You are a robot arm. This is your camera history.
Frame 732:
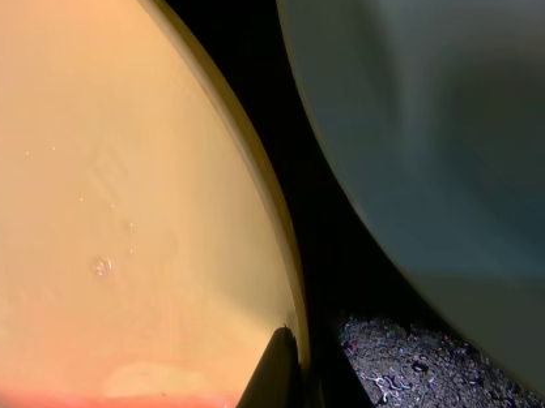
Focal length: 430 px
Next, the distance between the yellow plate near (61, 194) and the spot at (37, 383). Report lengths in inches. 3.1 inches.
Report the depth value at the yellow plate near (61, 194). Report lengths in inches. 5.1 inches.
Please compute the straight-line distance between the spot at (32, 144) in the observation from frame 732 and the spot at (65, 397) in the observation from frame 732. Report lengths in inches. 3.6 inches.
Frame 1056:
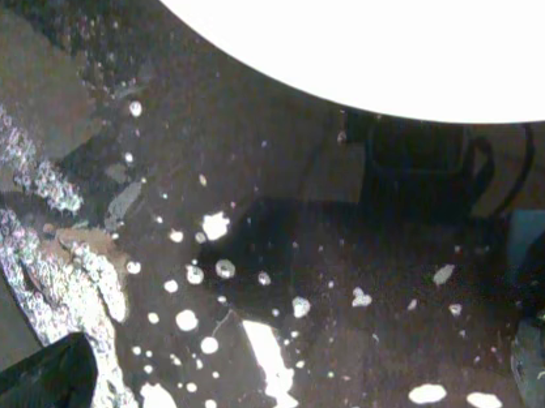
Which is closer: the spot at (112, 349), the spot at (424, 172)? The spot at (424, 172).
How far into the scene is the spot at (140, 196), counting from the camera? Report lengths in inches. 4.5 inches.
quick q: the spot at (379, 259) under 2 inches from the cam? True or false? False.
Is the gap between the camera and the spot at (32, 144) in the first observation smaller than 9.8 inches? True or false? True.
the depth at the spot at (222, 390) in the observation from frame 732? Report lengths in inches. 4.9 inches.
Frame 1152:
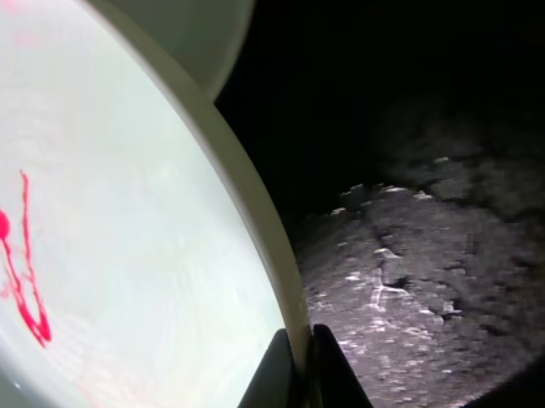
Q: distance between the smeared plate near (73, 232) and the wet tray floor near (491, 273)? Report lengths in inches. 5.5 inches.
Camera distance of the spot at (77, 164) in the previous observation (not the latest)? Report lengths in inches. 4.6 inches.
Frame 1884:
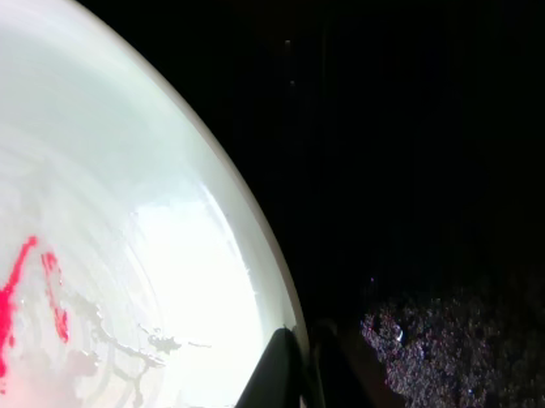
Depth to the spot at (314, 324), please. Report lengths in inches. 4.2 inches.
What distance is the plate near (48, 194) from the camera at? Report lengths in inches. 4.1 inches.
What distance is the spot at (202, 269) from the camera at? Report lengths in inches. 4.0 inches.
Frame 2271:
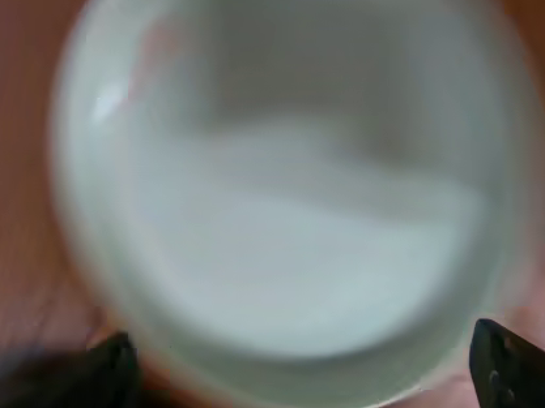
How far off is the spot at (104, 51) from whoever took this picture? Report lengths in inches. 7.2 inches.
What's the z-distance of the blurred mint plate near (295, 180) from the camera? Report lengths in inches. 6.9 inches.
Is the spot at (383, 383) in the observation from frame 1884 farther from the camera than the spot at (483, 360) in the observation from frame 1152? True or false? False.
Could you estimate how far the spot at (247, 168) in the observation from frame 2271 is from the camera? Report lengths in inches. 7.2 inches.
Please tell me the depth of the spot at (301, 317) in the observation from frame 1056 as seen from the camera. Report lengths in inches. 4.2 inches.
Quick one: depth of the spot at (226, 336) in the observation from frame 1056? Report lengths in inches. 4.5 inches.
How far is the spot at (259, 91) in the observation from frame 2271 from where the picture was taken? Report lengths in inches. 6.9 inches.
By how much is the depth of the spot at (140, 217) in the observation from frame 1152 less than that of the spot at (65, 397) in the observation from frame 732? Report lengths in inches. 1.5 inches.
